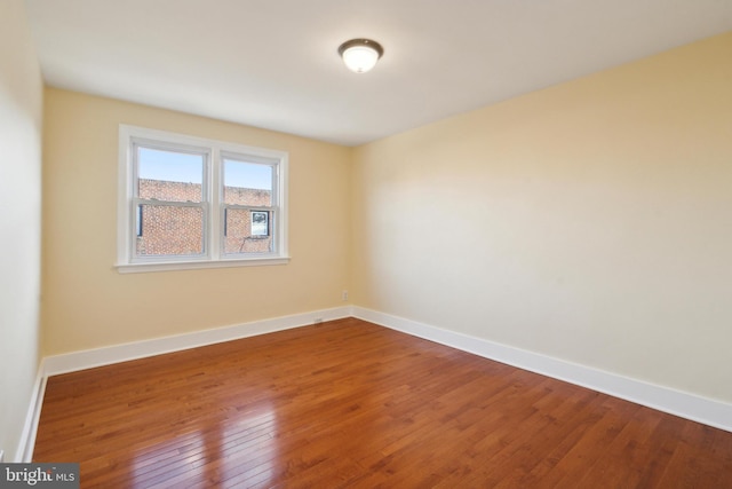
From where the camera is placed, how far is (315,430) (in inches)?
83.4

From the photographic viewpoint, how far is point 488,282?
340cm

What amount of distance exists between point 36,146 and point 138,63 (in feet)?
3.04

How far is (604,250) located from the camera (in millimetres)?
2635

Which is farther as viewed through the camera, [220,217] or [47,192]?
[220,217]

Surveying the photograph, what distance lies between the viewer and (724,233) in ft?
7.05

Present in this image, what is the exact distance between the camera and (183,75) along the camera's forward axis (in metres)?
2.71

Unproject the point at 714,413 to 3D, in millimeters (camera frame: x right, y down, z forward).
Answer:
(2279, 1108, 2182)

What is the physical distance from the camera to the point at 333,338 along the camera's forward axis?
3.97m

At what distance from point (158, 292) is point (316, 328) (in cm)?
187

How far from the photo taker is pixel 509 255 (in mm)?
3238

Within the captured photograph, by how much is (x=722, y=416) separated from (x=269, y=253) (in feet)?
14.1

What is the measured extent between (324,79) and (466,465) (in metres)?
2.89

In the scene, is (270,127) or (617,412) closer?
(617,412)

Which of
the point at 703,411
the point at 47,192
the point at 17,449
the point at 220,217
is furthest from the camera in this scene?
the point at 220,217

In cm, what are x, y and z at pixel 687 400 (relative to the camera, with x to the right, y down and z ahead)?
(220, 106, 228)

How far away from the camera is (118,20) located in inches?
79.7

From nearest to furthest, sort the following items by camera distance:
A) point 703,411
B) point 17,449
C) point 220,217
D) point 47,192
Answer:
point 17,449, point 703,411, point 47,192, point 220,217

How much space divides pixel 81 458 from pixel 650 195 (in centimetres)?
397

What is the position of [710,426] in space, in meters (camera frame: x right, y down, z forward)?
(2.25, 1.19, 2.17)

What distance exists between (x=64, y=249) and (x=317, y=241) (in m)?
2.64

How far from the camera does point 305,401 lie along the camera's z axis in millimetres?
2480
